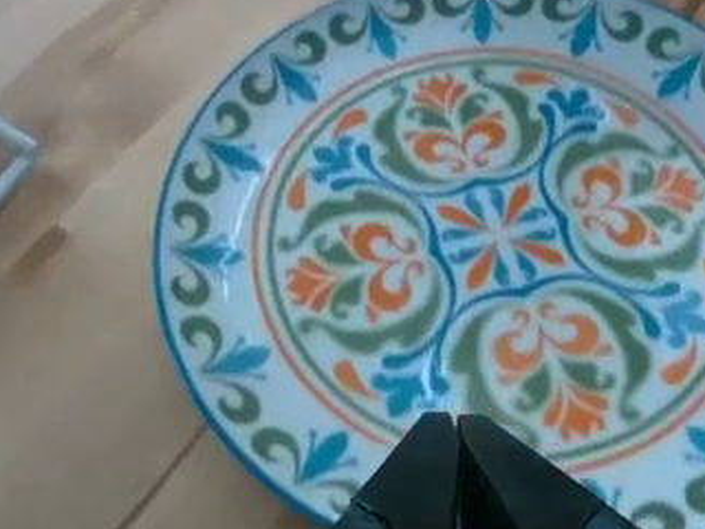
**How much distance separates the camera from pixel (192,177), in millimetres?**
Looks like 223 mm.

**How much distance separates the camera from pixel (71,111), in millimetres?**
Looks like 260 mm.

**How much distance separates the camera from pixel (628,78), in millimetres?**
Looks like 241 mm.

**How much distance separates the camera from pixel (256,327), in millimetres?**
Looks like 204 mm.

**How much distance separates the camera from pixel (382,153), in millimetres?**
Looks like 235 mm.

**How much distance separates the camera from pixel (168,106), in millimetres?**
Looks like 259 mm.

